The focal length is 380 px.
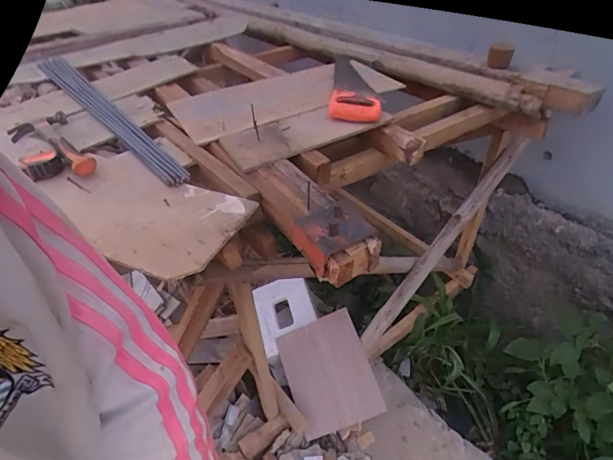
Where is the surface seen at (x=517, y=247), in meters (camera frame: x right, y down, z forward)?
(0.847, 0.069, 1.540)

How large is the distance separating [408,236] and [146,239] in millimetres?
1383

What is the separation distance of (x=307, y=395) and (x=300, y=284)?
0.40 metres

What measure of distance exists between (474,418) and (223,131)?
5.371ft

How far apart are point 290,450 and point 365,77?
3.800ft

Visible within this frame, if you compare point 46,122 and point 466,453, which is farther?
point 466,453

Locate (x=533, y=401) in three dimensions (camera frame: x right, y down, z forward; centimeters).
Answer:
(77.1, 58.2, 130.3)

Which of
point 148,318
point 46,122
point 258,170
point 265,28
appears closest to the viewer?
point 148,318

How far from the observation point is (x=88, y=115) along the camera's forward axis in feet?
3.10

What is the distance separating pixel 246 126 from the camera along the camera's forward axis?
819 millimetres

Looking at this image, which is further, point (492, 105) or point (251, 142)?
point (492, 105)

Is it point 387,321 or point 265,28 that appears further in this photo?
point 265,28

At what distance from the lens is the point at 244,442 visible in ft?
4.06

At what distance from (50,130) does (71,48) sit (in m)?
0.65

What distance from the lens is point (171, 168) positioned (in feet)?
2.35

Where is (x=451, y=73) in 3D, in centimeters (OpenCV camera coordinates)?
(39.2, -42.1, 103.6)

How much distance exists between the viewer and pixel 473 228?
151.6 cm

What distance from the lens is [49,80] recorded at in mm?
1160

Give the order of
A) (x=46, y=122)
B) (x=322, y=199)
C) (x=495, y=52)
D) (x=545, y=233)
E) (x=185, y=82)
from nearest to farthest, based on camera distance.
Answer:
1. (x=322, y=199)
2. (x=46, y=122)
3. (x=495, y=52)
4. (x=185, y=82)
5. (x=545, y=233)

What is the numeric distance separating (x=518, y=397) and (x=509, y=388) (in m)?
0.04

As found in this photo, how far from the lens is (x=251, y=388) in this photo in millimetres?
1348

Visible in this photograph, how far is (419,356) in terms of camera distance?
5.912 feet

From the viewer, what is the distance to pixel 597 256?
4.423 feet
